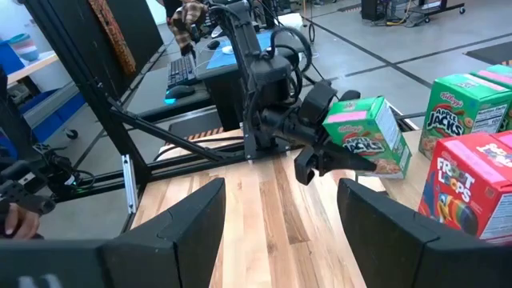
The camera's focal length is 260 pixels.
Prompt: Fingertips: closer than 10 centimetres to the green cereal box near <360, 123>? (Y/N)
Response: N

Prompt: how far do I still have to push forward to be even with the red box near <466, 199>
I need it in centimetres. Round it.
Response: 9 centimetres

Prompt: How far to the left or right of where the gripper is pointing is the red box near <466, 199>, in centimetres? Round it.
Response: 16 centimetres right

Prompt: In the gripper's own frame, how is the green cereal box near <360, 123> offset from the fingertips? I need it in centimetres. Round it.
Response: 12 centimetres right, 4 centimetres down, 23 centimetres forward

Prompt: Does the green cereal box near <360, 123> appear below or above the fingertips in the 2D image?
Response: above

